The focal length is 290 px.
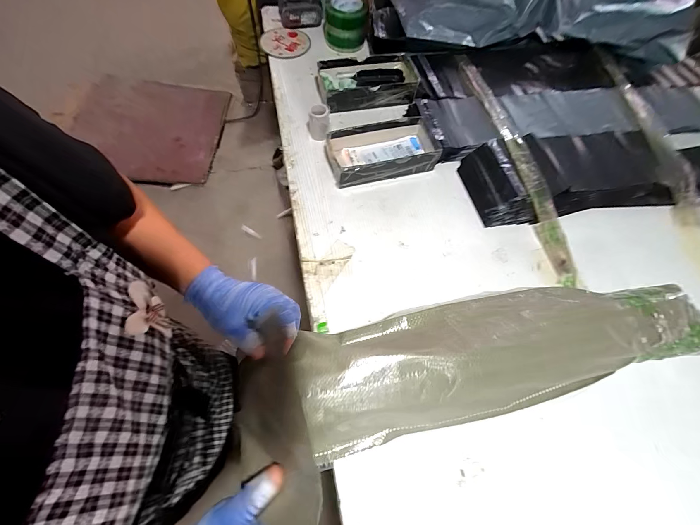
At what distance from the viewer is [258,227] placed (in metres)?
1.464

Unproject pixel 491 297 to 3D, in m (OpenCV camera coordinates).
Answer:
(0.212, 0.053, 0.439)

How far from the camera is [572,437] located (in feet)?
1.419

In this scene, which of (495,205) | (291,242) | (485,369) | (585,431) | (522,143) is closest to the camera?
(485,369)

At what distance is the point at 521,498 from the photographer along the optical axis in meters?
0.398

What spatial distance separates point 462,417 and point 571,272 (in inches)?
13.53

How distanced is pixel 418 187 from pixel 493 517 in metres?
0.537

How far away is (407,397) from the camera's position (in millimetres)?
367

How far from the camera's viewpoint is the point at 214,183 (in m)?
1.575

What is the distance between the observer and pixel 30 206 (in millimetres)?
187

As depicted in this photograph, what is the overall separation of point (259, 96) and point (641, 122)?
183.6cm

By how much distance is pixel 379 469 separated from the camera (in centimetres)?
39.3

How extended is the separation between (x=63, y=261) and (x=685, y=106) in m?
1.256

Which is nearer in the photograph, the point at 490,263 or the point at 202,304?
the point at 202,304

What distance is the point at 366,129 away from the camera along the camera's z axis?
0.612 m

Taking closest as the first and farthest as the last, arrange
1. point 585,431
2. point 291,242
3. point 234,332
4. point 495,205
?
point 234,332 → point 585,431 → point 495,205 → point 291,242

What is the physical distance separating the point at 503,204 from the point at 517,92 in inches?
15.38

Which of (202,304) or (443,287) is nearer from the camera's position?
(202,304)

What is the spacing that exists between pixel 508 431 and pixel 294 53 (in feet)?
3.132

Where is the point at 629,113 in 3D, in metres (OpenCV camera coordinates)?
(0.684, -0.365, 0.718)

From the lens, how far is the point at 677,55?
0.799 m

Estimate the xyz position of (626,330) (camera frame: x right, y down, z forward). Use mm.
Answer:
(379, 94, 404)

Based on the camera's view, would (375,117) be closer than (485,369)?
No
